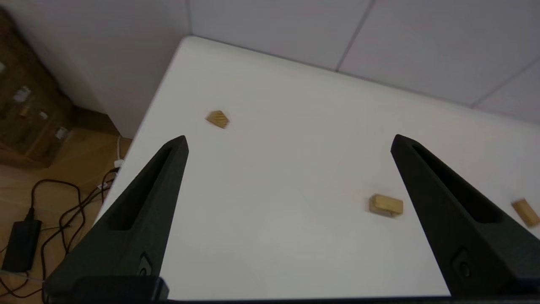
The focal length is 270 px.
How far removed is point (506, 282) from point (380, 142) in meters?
0.64

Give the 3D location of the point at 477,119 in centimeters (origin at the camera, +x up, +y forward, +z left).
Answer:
(10.4, 76.7, -57.9)

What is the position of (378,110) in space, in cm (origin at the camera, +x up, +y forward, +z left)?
(12.0, 71.7, -27.4)

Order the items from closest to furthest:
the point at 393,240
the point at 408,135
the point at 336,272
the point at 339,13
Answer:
the point at 336,272 < the point at 393,240 < the point at 339,13 < the point at 408,135

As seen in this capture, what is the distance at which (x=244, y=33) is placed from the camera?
2.266 feet

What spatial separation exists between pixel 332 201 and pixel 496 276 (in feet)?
1.70

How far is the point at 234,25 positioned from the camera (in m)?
0.68

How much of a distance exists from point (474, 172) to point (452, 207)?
0.74 metres

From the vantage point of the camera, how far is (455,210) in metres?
0.08

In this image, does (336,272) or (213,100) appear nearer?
(336,272)

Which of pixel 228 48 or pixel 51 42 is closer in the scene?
pixel 228 48

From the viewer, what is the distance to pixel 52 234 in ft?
3.71

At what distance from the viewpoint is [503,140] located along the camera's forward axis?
74.7 centimetres

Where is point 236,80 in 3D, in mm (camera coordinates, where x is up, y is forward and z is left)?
(189, 681, 96)

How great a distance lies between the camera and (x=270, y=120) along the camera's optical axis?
0.64 meters

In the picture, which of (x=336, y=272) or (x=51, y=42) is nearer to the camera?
(x=336, y=272)

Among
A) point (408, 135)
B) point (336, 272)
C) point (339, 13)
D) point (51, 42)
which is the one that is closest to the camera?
point (336, 272)

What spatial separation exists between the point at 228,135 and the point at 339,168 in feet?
0.86

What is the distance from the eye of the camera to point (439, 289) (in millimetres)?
532

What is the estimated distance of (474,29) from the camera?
579 mm

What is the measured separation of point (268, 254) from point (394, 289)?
25.2 centimetres

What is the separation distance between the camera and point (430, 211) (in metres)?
0.10

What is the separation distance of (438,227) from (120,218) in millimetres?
102
